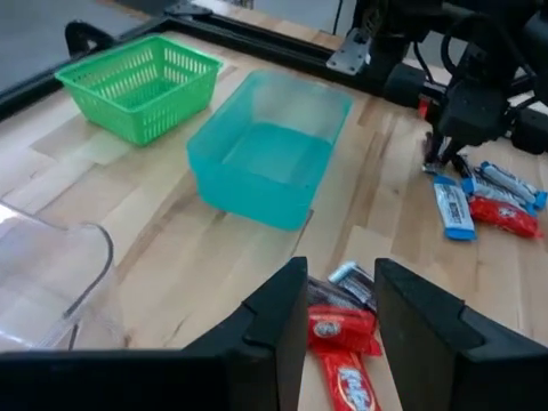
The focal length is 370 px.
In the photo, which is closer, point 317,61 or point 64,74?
point 64,74

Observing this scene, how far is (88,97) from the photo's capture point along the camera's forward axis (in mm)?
405

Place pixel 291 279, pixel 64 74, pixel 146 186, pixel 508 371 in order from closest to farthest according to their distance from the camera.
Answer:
pixel 508 371
pixel 291 279
pixel 146 186
pixel 64 74

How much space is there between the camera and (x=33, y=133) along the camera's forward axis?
428mm

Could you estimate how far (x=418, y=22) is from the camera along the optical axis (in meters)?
0.487

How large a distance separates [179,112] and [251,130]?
8.7 centimetres

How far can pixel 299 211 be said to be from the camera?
34.1 cm

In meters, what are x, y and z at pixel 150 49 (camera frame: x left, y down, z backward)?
(0.160, -0.203, -0.497)

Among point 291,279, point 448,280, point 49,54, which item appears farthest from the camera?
point 49,54

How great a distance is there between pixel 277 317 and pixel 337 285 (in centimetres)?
26.3

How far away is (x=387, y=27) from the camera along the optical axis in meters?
0.504

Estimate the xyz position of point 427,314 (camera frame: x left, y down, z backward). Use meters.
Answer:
(-0.030, 0.021, -0.068)

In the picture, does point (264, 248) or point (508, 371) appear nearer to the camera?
point (508, 371)

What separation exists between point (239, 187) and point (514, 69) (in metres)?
0.288

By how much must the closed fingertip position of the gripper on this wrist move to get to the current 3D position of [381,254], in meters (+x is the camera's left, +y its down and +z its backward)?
(-0.086, 0.028, -0.248)

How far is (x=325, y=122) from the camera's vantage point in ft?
1.531

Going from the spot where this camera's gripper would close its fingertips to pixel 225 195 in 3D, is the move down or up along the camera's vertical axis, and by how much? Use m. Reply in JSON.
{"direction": "up", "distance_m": 0.029}

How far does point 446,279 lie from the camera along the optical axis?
1.121 ft

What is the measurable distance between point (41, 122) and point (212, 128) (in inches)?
8.44

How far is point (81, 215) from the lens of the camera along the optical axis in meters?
0.357

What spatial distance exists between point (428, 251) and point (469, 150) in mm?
218

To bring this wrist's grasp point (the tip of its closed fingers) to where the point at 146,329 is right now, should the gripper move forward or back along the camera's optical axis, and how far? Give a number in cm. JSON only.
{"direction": "forward", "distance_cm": 18.0}

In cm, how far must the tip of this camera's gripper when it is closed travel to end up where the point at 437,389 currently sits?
4.7

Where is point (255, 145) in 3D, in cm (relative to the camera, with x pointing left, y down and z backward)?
(2.2, -7.2, -45.3)

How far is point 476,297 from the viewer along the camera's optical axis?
33.0 cm

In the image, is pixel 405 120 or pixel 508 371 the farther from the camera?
pixel 405 120

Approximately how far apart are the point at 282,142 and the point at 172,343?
0.890 feet
